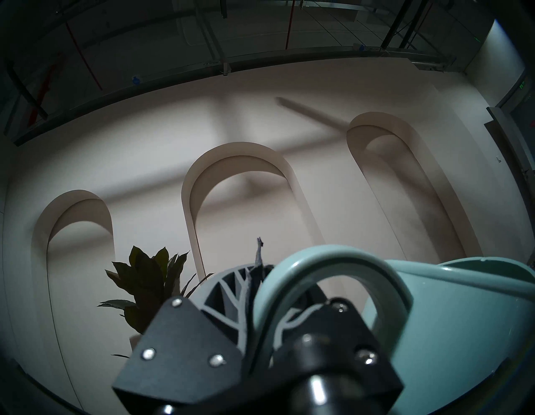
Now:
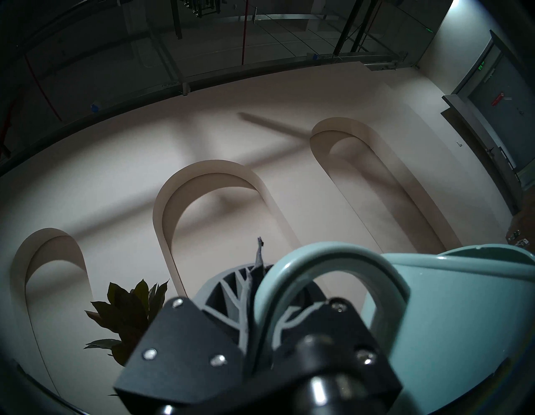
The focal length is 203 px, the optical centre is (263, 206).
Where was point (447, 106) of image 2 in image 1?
[491, 119]
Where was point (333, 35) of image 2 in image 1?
[382, 29]
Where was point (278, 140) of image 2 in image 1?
[314, 129]
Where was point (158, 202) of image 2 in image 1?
[188, 177]
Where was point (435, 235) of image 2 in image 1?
[462, 250]
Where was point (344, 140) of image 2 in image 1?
[383, 138]
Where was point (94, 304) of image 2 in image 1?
[115, 264]
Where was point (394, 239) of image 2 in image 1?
[420, 247]
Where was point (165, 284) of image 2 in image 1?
[185, 255]
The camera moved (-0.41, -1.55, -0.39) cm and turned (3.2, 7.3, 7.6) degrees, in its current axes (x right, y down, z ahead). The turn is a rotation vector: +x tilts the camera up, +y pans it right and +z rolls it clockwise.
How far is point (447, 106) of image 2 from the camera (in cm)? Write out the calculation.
Match in image 1: (491, 119)
Lens distortion: too large to triangulate
Depth by eye ≈ 295.7 cm
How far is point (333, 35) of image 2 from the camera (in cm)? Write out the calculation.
Match in image 1: (382, 29)
Lens distortion: too large to triangulate
Depth by eye ≈ 377.8 cm
